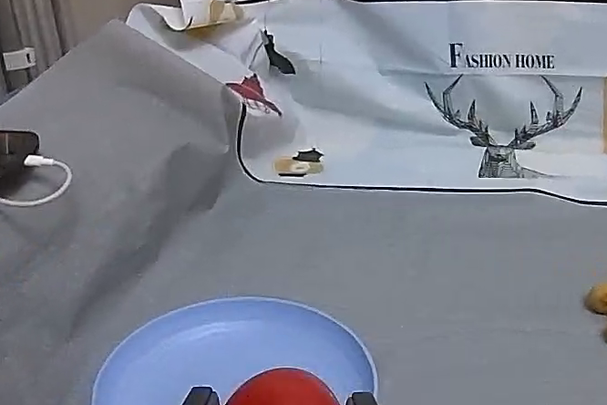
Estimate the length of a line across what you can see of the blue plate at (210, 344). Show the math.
Real size ~ 19.3 cm
Opposite edges: (95, 380), (357, 337)
Apparent size = sqrt((357 - 95)**2 + (380 - 337)**2) = 266 px
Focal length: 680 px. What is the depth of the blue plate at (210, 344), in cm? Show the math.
Distance = focal length * real size / apparent size = 680 * 19.3 / 266 = 49.3 cm
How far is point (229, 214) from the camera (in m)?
0.708
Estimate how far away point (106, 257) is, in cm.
54.4
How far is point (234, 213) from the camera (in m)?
0.711
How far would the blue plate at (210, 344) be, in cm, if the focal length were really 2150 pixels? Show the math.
Distance = focal length * real size / apparent size = 2150 * 19.3 / 266 = 156.0 cm
